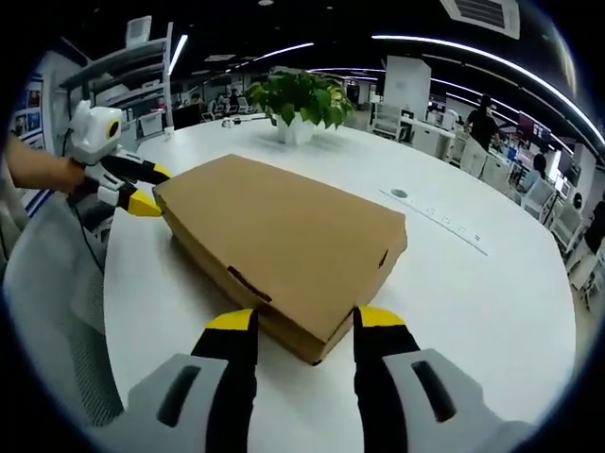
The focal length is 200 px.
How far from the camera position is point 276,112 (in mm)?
611

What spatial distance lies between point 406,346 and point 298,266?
0.270 feet

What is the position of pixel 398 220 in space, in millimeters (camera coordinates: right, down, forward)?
(89, -3, 171)

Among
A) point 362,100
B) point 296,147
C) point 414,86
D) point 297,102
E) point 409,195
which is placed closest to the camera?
point 409,195

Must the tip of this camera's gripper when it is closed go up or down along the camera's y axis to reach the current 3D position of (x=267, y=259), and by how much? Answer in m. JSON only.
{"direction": "up", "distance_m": 0.031}

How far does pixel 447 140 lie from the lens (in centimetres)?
223.5

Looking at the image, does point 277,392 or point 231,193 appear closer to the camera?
point 277,392

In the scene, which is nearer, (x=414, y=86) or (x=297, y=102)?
(x=297, y=102)

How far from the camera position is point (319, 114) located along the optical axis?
59.6cm

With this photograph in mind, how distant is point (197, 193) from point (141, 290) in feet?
0.53

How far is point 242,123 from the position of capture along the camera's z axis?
1.18 metres

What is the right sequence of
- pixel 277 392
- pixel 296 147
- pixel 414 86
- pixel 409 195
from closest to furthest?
pixel 277 392 → pixel 409 195 → pixel 296 147 → pixel 414 86

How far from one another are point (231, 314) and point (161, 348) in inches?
5.83

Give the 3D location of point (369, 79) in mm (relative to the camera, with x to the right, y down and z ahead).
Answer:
(2027, -4427, 4721)

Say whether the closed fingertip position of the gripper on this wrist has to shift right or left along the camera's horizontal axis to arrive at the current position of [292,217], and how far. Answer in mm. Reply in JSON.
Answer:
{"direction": "left", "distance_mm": 20}

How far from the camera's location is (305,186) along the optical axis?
0.21m

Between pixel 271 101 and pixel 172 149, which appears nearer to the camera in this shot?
pixel 271 101

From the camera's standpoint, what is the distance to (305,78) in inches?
20.37

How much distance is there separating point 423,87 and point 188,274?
6.15m

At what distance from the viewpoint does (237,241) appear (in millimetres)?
145

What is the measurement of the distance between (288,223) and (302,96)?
569 mm

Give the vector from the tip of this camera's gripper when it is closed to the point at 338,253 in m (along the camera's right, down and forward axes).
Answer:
(0.014, -0.034, 0.009)

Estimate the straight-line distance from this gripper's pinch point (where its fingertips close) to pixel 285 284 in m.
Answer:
0.03

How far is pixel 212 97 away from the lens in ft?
16.34

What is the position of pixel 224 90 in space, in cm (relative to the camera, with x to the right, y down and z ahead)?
(-255.6, -433.1, 504.4)

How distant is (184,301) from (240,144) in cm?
66.8

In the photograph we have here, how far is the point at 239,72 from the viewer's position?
4.94 metres
